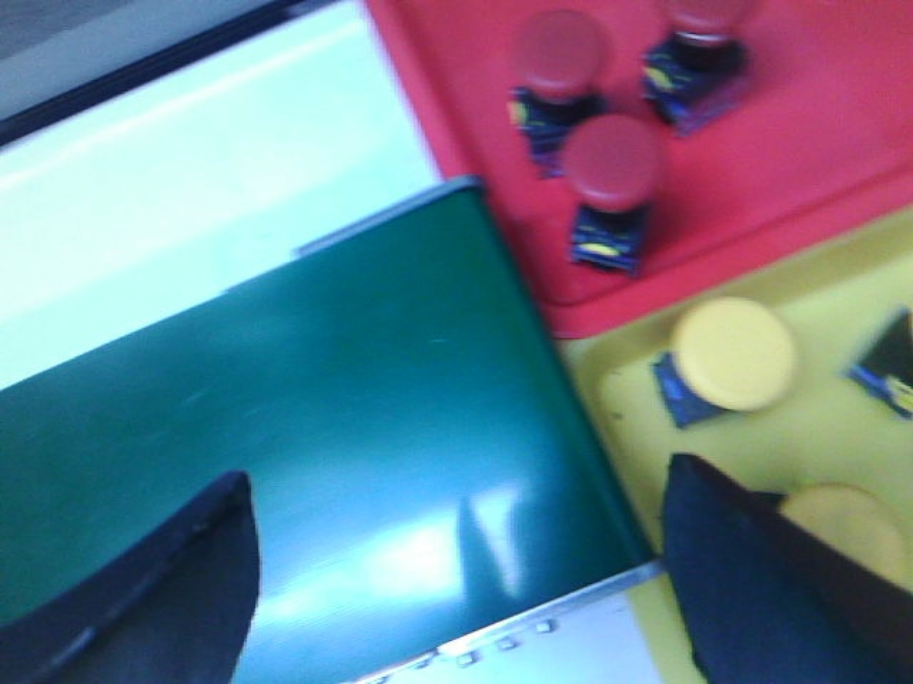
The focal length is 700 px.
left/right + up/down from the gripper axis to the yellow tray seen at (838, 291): The alignment correction needed for the yellow tray seen at (838, 291) in gripper coordinates is 164 millimeters right and 24 millimeters down.
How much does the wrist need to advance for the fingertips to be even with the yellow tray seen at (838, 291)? Still 198 millimeters.
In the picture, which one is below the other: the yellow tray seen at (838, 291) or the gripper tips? In the picture, the gripper tips are below the yellow tray seen at (838, 291).
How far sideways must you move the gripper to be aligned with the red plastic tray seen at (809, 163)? 159 millimeters right, roughly.
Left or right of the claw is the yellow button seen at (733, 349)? I'm going with right.
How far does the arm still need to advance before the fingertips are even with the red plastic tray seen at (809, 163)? About 234 millimeters along the axis.
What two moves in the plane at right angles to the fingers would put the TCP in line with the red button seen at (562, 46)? 38 millimeters right and 76 millimeters up to line up with the red button seen at (562, 46).
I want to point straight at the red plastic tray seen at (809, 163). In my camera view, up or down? Shift up, then it points at the red plastic tray seen at (809, 163).
